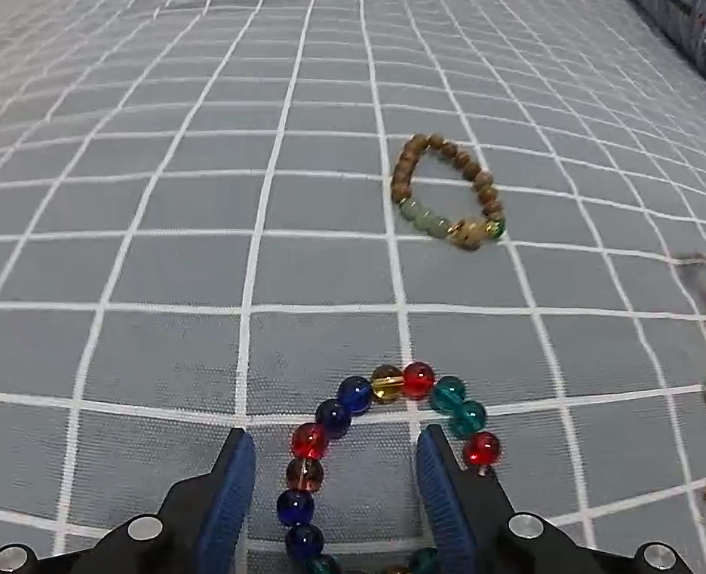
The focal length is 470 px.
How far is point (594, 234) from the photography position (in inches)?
7.79

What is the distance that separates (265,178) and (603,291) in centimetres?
15.0

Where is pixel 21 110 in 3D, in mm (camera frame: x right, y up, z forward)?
(-214, 123, 231)

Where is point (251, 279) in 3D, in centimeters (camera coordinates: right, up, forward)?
(-3.4, 0.3, 15.4)

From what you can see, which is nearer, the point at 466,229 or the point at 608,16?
the point at 466,229

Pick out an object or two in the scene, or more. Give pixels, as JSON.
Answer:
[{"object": "multicoloured bracelet", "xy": [376, 486]}]

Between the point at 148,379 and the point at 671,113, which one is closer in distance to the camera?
the point at 148,379

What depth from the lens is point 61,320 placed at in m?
0.134

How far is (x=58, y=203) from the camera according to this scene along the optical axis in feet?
0.563

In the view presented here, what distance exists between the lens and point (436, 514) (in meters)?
0.092

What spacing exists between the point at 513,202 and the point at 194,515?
0.600ft

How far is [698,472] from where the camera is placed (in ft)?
0.405

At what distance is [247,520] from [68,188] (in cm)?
16.5

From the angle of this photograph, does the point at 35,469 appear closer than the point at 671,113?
Yes

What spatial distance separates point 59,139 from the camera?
0.680ft

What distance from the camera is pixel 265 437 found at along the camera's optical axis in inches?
4.67

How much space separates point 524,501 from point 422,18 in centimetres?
44.8

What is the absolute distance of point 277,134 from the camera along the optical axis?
21.8 centimetres
